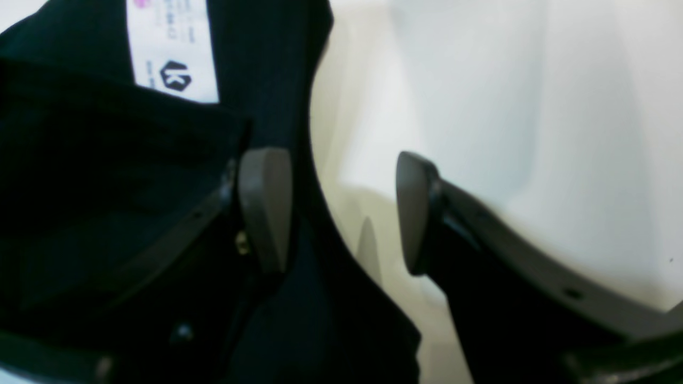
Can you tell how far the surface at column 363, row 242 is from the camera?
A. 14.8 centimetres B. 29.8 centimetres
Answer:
A.
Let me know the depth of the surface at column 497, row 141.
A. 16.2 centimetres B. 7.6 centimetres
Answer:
A.
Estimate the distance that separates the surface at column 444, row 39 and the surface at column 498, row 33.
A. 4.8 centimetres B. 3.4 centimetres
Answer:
B.
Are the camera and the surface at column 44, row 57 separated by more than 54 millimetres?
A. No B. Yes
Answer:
B.
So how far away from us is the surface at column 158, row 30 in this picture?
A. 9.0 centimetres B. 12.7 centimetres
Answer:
B.
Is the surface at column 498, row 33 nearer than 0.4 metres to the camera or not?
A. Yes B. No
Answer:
A.
